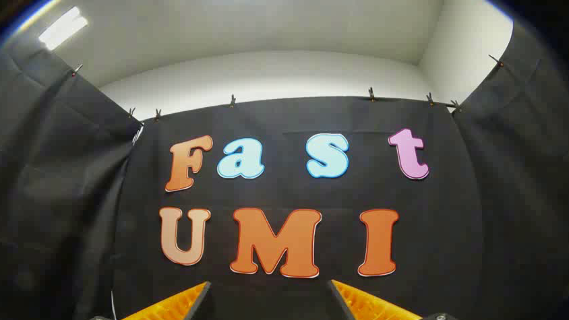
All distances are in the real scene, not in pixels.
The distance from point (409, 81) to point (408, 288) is 213 centimetres.
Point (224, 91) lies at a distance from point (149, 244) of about 161 centimetres.
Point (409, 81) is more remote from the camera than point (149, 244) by 100 centimetres.
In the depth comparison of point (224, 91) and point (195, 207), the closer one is point (195, 207).
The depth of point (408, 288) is 64 centimetres.
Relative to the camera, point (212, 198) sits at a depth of 97 centimetres.
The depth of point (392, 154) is 95 centimetres.
